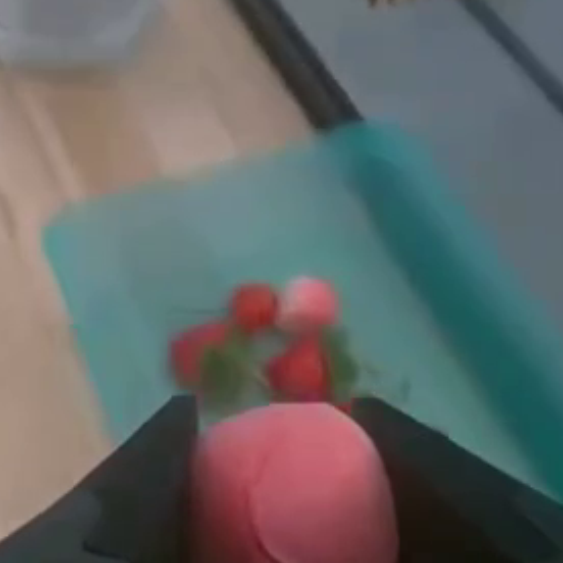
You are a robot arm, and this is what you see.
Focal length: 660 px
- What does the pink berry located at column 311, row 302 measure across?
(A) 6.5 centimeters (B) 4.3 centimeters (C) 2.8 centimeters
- C
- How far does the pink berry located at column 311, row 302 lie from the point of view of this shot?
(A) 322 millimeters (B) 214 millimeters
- A
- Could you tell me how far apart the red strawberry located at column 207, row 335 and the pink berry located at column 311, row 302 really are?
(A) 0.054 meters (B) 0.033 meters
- A
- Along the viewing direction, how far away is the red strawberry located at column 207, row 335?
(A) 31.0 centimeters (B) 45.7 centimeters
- A
